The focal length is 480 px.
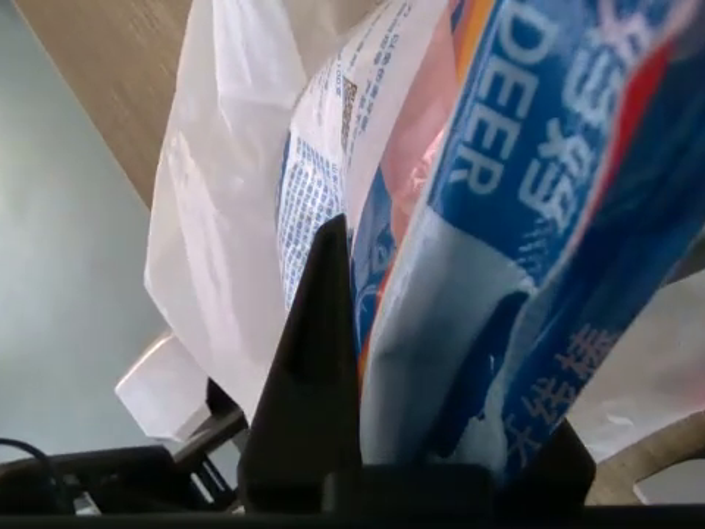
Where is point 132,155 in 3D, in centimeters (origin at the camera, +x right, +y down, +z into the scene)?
(-12.3, -6.1, 26.3)

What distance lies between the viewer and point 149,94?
0.857ft

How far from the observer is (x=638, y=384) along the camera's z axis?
191 mm

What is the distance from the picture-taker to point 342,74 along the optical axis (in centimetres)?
11.9

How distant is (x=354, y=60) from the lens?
11.4cm

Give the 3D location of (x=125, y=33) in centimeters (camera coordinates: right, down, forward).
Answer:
(-13.0, -13.2, 26.7)

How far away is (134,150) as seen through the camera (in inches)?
10.35

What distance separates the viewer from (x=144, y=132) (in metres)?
0.261

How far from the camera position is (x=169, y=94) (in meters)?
0.257

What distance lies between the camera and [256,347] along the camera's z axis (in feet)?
0.701

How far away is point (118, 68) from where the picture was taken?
268 millimetres
